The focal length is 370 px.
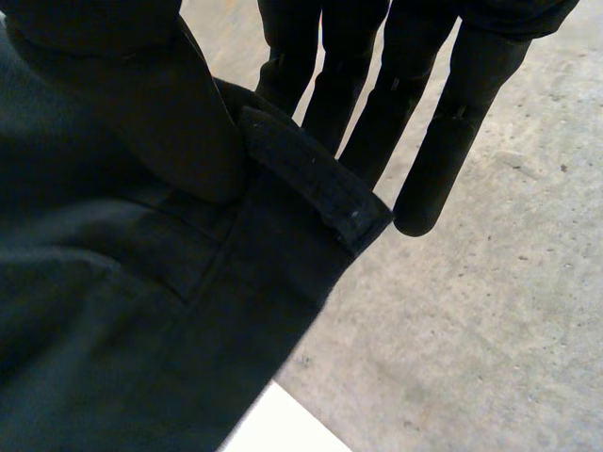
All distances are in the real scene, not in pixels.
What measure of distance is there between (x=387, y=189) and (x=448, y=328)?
25.5 cm

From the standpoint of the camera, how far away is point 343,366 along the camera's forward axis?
67.3 centimetres

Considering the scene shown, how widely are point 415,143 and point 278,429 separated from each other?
53.5cm

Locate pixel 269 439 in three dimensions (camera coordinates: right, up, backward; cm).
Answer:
(-4.4, -33.8, -57.4)

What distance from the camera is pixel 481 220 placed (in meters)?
0.60

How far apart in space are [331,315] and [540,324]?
1.100 feet

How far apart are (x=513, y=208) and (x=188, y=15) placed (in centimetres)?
77.7

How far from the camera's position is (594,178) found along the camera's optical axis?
1.810 ft

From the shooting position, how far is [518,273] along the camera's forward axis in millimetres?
582

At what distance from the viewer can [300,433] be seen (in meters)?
0.63

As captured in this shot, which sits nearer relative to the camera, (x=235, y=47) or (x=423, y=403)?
(x=423, y=403)

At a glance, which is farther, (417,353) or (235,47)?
(235,47)

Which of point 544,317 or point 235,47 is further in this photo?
point 235,47

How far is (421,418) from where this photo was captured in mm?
623

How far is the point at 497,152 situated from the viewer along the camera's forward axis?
599 millimetres

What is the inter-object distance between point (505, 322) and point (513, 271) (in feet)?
0.27

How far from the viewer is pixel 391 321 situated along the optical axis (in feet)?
2.12

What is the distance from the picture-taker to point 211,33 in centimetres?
80.5

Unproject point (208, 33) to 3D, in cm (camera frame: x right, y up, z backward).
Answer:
(-19.6, 41.5, -80.8)

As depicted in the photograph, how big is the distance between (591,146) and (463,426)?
1.582 ft

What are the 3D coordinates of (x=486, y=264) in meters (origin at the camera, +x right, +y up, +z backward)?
(0.305, -0.067, -0.599)
